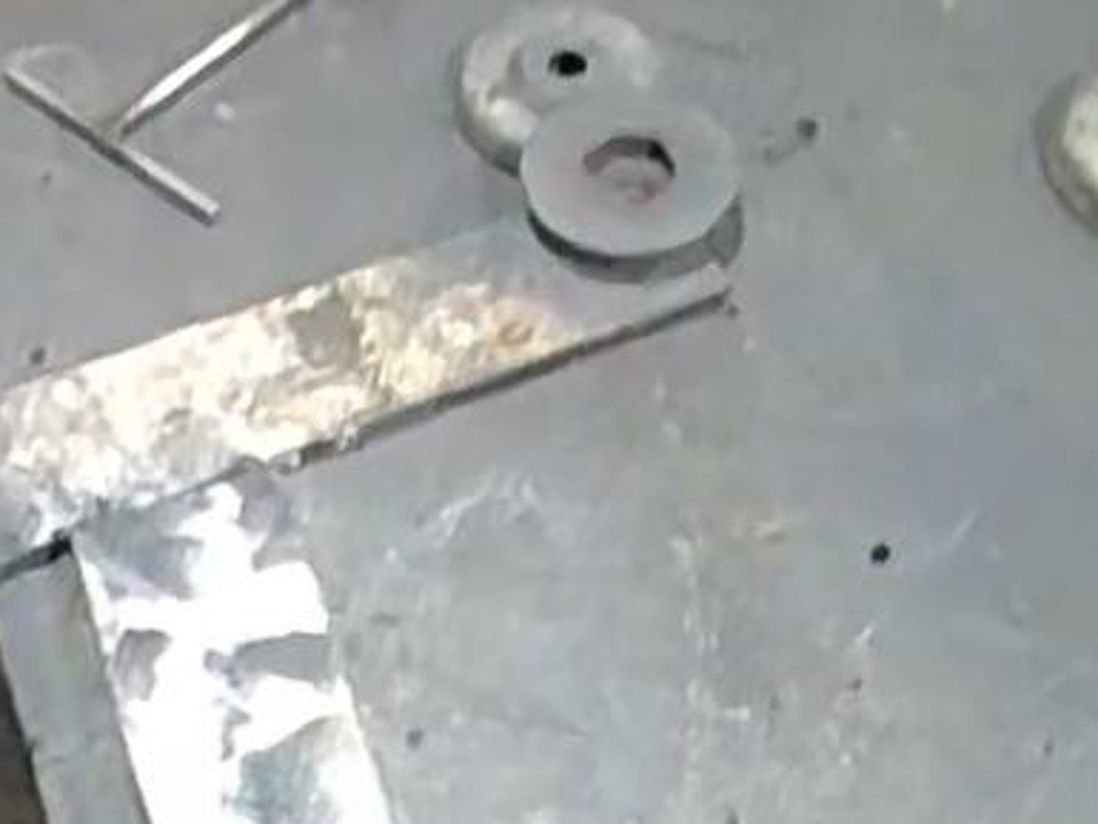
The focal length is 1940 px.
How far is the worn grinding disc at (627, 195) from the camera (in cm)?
64.4
